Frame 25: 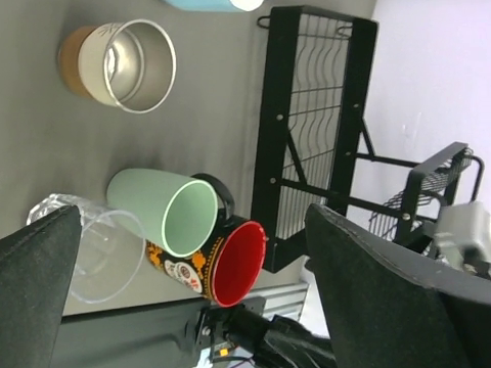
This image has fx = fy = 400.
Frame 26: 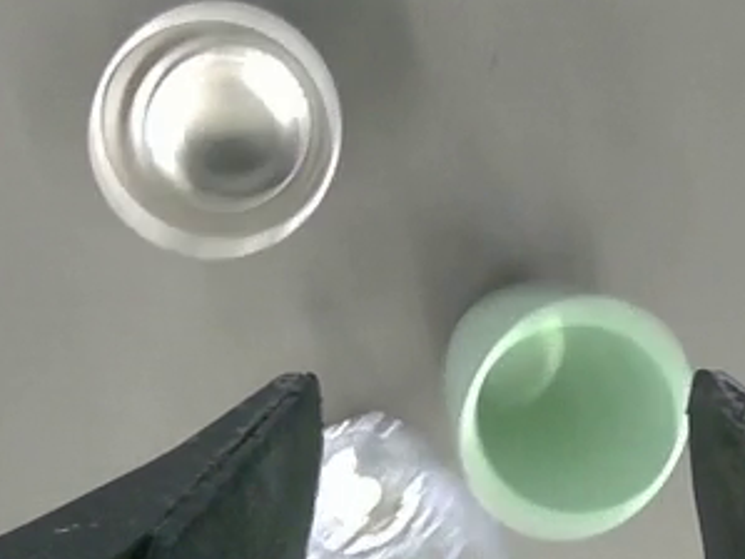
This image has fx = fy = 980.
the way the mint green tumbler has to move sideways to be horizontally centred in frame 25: right.
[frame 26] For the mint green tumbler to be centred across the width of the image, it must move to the left.
